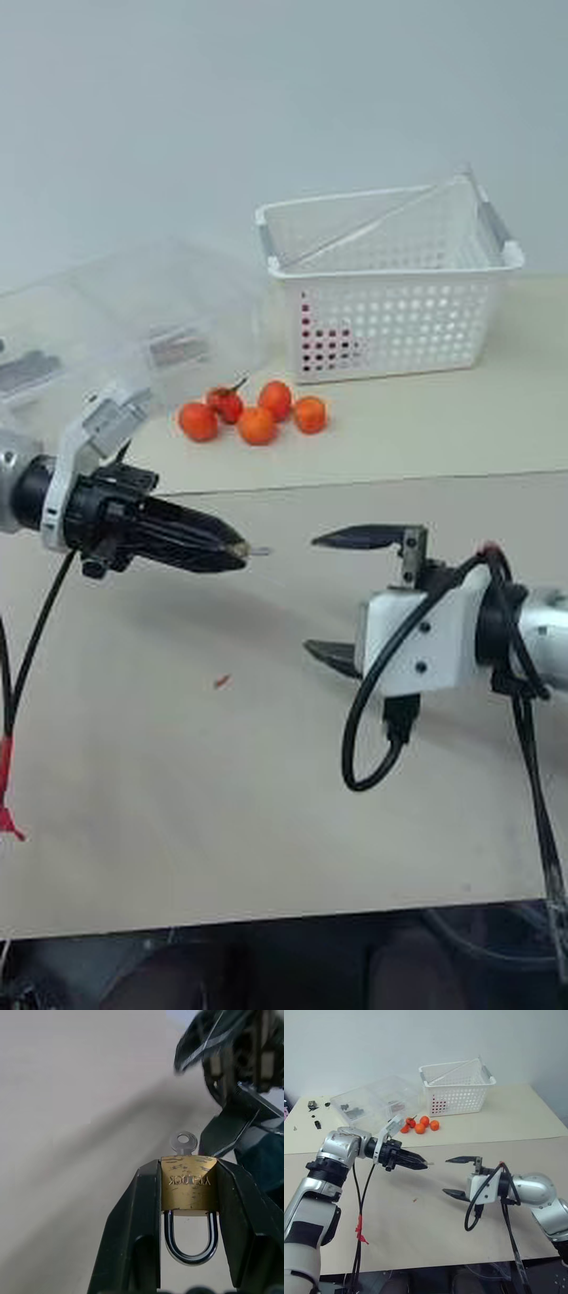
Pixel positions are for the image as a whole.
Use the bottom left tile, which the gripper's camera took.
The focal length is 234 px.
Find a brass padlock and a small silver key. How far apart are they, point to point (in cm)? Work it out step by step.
Brass padlock: pixel (188, 1186), depth ≈ 8.9 cm
Small silver key: pixel (184, 1142), depth ≈ 12.2 cm
Gap in the image plane ≈ 1.8 cm
Depth gap = 12.2 - 8.9 = 3.3 cm
Total distance = sqrt(gap in the image plane^2 + depth gap^2) = sqrt(1.8^2 + 3.3^2) = 3.8 cm
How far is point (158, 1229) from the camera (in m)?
0.062
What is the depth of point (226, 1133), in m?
0.167
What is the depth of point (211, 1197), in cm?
8.9
